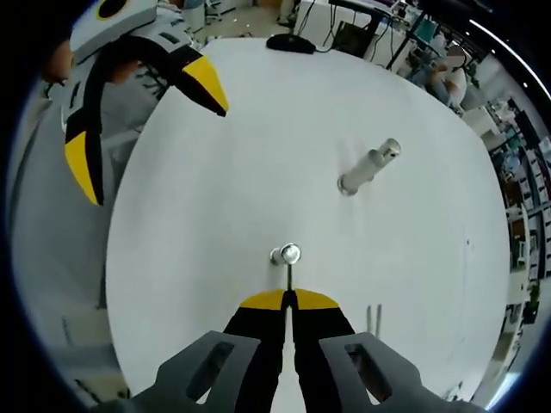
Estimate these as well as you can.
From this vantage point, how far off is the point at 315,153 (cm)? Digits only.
21
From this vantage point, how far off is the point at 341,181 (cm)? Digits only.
20
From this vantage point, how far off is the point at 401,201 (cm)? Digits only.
21
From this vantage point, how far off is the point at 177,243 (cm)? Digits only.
16
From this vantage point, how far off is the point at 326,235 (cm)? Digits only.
18
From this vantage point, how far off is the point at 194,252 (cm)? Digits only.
16
